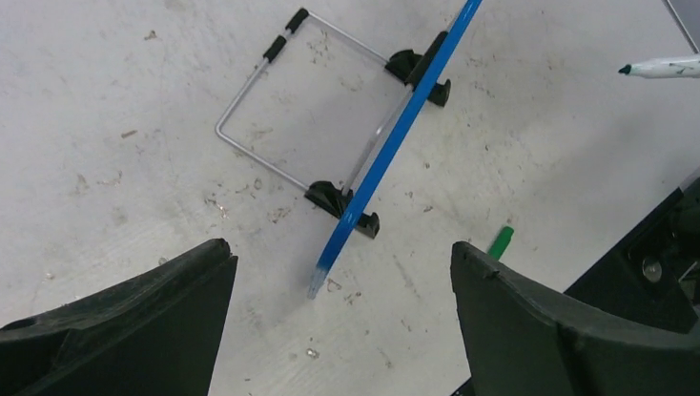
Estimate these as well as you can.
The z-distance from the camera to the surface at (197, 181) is 35.0 centimeters.
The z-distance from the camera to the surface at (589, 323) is 7.5 centimeters.
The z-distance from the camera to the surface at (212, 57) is 37.5 centimeters.
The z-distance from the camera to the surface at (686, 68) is 15.9 centimeters.
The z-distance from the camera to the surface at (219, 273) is 13.2 centimeters.
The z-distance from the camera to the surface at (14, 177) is 31.1 centimeters.
